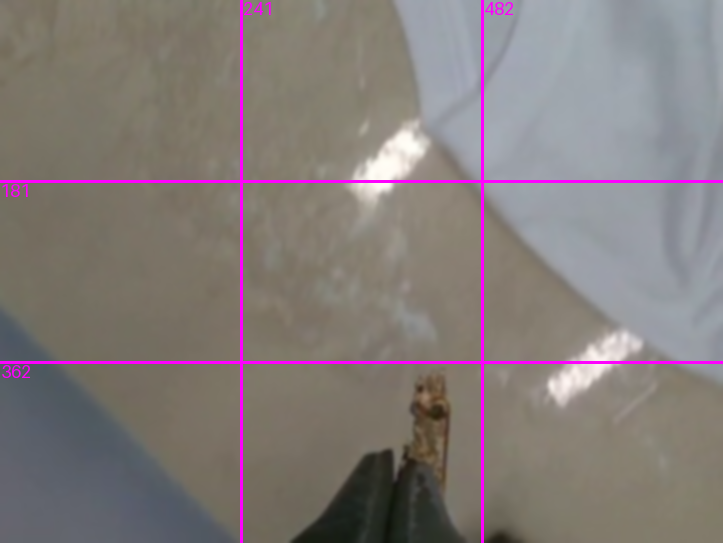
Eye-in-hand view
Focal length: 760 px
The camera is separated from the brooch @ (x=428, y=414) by 151 mm.
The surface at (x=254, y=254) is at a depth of 358 mm.
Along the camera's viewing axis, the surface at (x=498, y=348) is 339 mm out.
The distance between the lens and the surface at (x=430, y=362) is 348 mm.
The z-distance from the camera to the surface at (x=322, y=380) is 363 mm.
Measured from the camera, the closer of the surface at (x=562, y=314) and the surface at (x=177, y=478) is the surface at (x=562, y=314).
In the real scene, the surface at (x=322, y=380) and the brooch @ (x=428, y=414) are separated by 216 mm, point to point.
